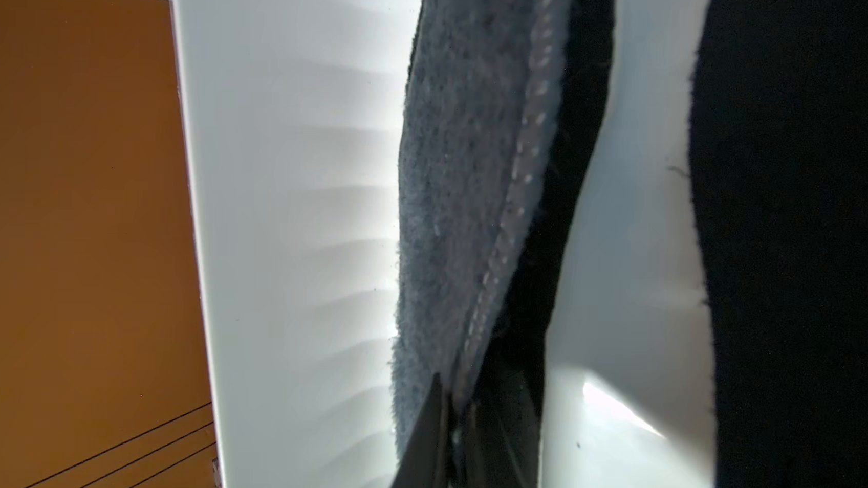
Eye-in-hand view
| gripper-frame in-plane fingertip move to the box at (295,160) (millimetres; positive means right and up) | [-62, 41] |
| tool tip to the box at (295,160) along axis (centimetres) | 5.8 |
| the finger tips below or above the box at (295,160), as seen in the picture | below |
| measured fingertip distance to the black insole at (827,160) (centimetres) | 9.1 |
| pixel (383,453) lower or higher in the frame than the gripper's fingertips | lower |
